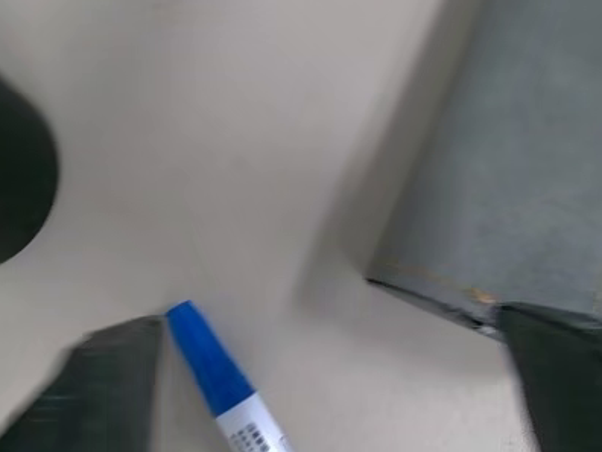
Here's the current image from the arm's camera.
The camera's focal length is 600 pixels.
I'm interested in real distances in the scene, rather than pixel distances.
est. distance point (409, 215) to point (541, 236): 0.028 m
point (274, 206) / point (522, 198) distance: 0.059 m
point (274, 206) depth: 0.154 m
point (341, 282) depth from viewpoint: 0.150 m
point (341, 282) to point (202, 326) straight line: 0.036 m
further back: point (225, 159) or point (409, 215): Point (225, 159)
